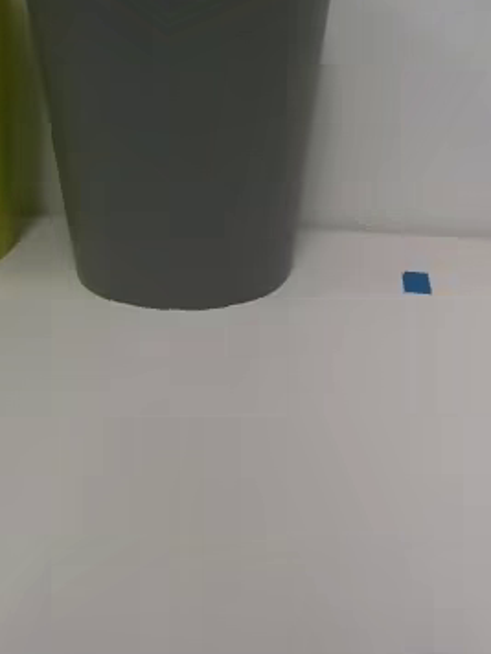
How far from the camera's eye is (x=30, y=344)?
425mm

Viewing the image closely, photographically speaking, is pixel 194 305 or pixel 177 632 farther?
pixel 194 305

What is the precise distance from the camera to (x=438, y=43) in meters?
0.538

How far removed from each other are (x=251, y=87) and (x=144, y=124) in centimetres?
6.3

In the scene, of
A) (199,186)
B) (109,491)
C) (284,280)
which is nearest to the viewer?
(109,491)

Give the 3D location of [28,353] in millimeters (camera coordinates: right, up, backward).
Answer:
(-124, -15, -415)

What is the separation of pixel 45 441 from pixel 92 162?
0.173m

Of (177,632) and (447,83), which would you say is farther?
(447,83)

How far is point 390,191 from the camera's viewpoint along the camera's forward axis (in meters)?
0.600

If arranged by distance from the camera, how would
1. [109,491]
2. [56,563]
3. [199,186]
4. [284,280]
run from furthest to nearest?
[284,280], [199,186], [109,491], [56,563]

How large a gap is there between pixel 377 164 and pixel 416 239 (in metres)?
0.072

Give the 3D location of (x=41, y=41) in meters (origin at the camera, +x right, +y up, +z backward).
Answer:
(-0.117, 0.164, -0.409)

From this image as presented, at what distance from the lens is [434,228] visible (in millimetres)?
612

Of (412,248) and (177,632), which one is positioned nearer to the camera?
(177,632)

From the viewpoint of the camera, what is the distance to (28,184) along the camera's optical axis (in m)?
0.618

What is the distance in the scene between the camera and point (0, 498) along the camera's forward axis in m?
0.304

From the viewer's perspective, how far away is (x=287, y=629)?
24.9 centimetres

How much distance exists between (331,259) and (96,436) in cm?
27.4

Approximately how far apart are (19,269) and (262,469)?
0.283m

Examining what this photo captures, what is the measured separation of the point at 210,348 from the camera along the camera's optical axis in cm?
42.6

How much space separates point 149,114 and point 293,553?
0.247 meters

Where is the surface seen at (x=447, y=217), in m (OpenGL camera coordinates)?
(0.171, 0.093, -0.607)

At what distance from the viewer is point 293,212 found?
0.494m
